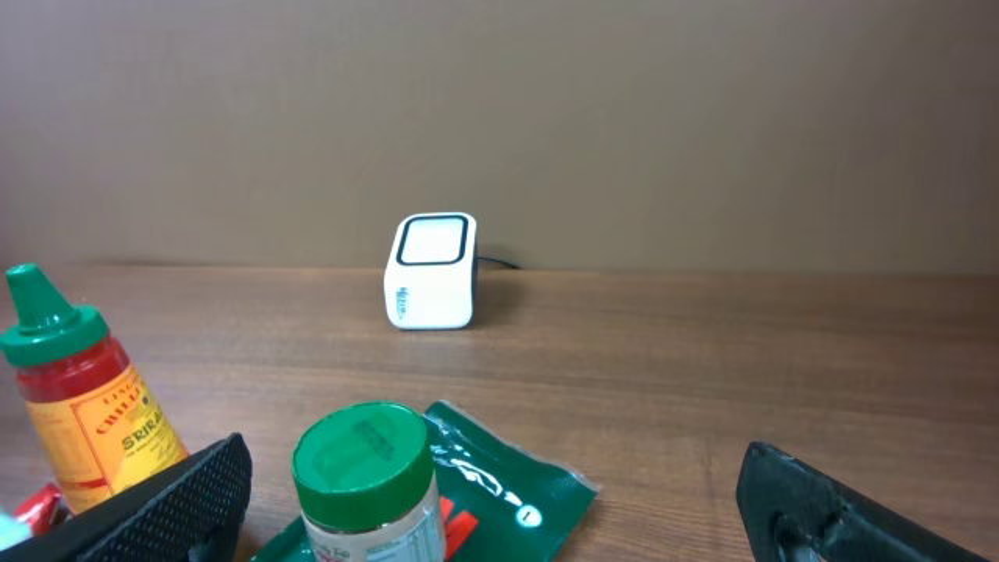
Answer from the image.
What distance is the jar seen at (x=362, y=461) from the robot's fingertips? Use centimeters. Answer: 15.8
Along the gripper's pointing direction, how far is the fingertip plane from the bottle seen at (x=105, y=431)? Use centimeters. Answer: 12.6
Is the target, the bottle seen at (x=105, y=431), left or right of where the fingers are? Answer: left
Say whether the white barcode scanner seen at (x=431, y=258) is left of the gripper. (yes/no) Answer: yes
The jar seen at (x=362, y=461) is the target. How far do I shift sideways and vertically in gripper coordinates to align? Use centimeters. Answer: 6.1 left and 10.2 down
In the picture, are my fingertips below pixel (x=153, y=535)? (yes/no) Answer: no
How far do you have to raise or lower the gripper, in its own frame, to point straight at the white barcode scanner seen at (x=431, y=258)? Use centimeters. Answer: 12.7 down
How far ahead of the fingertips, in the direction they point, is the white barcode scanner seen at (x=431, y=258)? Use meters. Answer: 0.413
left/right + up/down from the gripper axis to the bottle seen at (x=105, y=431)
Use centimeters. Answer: 19.8 left and 10.5 down
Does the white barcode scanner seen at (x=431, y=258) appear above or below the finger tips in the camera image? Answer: above
